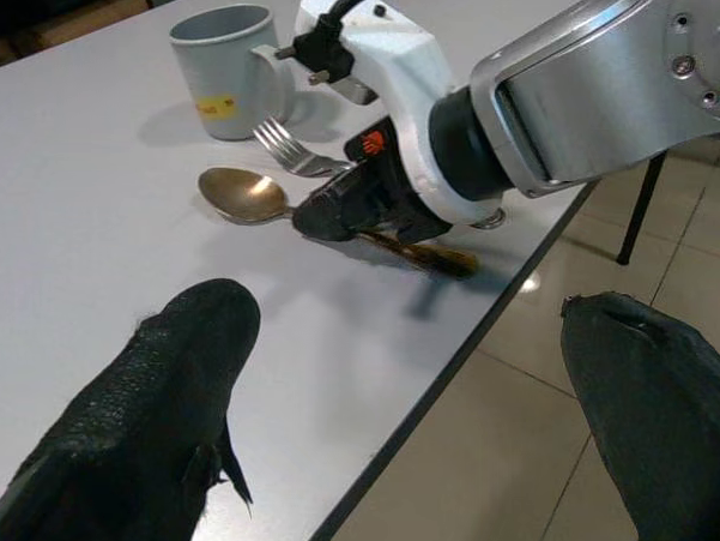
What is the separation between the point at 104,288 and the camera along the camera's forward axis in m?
0.28

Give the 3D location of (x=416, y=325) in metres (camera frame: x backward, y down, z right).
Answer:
(-0.234, 0.026, 0.027)

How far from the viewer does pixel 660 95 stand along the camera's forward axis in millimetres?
140

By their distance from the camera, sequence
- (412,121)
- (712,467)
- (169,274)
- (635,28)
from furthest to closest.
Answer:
(169,274) > (412,121) > (635,28) > (712,467)

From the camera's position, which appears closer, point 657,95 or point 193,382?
point 193,382

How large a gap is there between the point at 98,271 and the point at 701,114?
0.30 m

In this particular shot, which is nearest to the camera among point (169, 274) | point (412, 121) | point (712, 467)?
point (712, 467)

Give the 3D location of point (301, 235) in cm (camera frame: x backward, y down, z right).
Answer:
(-29.0, -2.0, -3.5)

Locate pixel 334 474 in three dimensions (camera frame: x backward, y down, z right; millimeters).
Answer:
(-192, 80, -10)

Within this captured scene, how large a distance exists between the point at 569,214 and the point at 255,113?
232 millimetres

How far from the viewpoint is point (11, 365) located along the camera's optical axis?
253 mm

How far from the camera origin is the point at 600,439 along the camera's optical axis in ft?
0.28

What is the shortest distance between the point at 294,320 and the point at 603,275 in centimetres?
99.2

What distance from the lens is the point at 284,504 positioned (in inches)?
7.36

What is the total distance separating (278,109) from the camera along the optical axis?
36.4cm

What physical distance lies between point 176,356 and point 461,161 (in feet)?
0.47

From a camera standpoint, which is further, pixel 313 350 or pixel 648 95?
pixel 313 350

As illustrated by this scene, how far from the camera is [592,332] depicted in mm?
90

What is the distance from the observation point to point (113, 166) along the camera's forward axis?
0.38m

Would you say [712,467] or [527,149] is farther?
[527,149]

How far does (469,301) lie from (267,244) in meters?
0.12

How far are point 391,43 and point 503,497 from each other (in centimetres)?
81.5

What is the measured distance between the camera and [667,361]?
7.1cm
